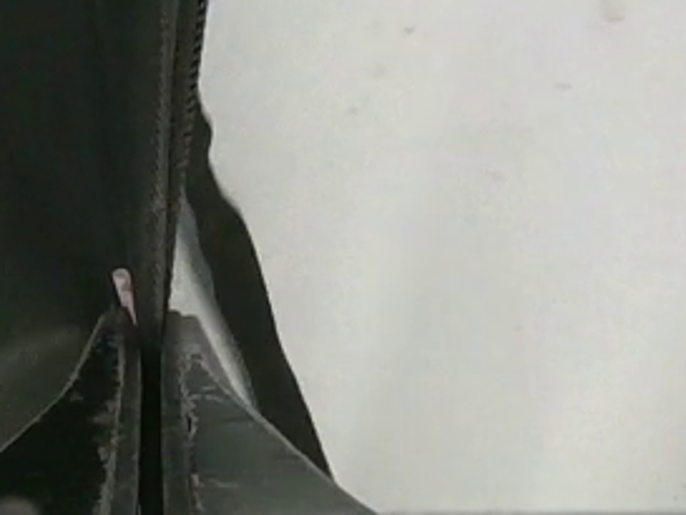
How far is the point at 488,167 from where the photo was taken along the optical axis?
0.332 m

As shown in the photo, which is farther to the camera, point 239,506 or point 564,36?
point 564,36

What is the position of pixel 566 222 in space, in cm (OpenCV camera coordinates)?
(7.5, -1.3, 35.4)

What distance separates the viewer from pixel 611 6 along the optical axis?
1.116 feet

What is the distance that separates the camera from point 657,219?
0.376m

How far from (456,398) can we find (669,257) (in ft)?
0.325

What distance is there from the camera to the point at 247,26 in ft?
0.907

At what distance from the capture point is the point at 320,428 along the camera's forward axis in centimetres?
32.6

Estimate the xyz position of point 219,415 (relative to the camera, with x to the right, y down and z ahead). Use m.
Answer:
(-0.013, 0.016, 0.102)

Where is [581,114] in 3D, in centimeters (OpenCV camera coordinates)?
(7.8, -4.8, 34.6)

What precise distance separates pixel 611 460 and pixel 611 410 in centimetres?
2.1

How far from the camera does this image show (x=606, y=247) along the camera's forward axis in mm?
367

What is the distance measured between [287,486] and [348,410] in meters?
0.246

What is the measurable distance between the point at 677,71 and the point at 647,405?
126 millimetres

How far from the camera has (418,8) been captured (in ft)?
0.997

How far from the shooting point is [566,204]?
0.352 meters

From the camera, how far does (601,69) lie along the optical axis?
345 mm

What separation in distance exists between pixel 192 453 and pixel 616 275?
30.2cm

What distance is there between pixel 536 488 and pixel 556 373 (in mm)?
45
